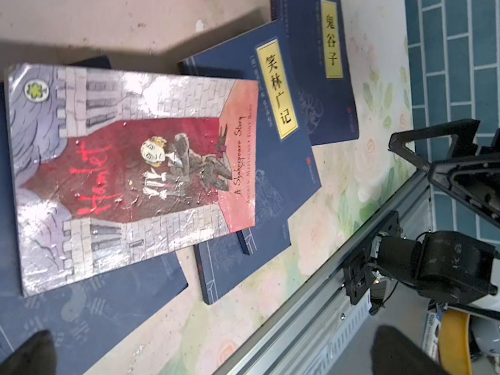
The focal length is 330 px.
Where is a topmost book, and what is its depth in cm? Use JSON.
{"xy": [304, 3], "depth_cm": 39.0}
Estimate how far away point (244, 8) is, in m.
0.337
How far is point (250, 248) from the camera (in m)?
0.329
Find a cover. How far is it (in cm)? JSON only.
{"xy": [133, 147], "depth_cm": 23.3}
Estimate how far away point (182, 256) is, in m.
0.291
